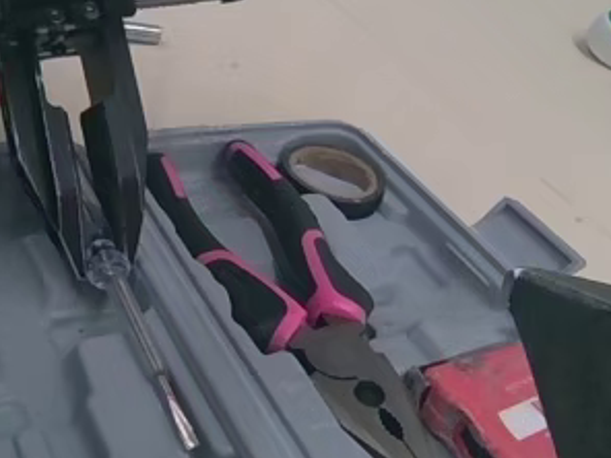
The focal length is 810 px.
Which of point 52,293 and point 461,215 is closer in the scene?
point 52,293

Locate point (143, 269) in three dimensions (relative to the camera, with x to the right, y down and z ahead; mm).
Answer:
(-50, 13, 248)

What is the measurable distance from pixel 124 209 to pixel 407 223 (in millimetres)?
126

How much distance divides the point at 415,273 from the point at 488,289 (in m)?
0.026

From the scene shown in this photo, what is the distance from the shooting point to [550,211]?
0.388 meters

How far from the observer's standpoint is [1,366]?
0.209 m

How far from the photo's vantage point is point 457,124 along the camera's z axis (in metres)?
0.438

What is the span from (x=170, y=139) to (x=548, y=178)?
20.2 centimetres

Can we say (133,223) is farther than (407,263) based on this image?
No

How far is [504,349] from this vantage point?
0.867 feet

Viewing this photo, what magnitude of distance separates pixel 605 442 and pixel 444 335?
188 mm

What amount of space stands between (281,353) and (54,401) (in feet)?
0.220

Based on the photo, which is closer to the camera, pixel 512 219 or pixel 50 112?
pixel 50 112

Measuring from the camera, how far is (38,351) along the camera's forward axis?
0.217 metres

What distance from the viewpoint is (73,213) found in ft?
0.787

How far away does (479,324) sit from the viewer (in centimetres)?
28.5

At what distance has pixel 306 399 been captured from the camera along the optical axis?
8.92 inches

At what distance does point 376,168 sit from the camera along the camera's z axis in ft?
1.141

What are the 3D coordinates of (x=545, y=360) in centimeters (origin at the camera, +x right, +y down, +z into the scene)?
(2.7, 1.5, 9.8)

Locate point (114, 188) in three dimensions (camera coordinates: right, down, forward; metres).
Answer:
(-0.058, -0.012, 0.241)

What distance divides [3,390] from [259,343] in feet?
0.248

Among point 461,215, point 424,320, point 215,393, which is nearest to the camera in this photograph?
point 215,393

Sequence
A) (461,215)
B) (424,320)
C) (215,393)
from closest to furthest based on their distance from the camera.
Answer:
1. (215,393)
2. (424,320)
3. (461,215)
